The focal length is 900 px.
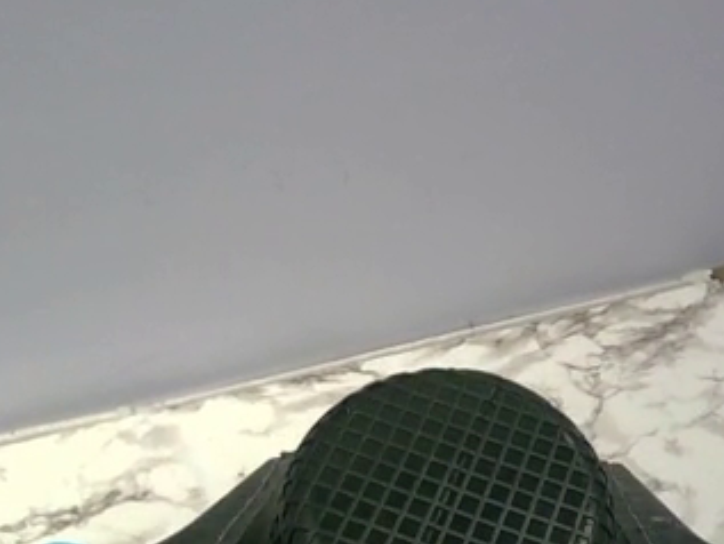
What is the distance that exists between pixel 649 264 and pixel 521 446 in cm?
72.0

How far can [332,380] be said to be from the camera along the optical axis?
2.351 ft

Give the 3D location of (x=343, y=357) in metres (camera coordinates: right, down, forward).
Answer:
(-0.014, 0.070, 0.738)

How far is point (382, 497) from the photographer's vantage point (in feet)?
0.352

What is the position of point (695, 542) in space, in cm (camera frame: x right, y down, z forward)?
(3.9, 3.1, 9.7)

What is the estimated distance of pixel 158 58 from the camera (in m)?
0.540

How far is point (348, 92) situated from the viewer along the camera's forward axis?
1.930ft

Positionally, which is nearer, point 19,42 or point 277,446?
point 19,42

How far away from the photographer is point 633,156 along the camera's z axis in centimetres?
69.8

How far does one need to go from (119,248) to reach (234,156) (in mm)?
98

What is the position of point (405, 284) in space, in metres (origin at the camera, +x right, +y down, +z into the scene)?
(0.035, 0.010, 0.715)

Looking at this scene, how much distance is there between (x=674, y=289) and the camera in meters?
0.797

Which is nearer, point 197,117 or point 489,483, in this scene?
point 489,483

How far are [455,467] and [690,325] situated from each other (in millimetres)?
708

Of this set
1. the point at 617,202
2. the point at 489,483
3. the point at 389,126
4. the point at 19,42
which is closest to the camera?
the point at 489,483

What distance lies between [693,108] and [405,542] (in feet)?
2.149

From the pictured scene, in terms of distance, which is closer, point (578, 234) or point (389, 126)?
point (389, 126)

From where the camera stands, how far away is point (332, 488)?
0.109 meters

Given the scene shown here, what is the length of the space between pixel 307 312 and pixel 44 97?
247 millimetres

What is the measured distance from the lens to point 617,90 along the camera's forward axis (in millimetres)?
651

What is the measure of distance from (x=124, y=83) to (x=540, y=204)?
32.0 cm

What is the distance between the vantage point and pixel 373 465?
0.111m

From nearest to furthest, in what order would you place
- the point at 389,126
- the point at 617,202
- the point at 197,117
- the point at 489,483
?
the point at 489,483, the point at 197,117, the point at 389,126, the point at 617,202
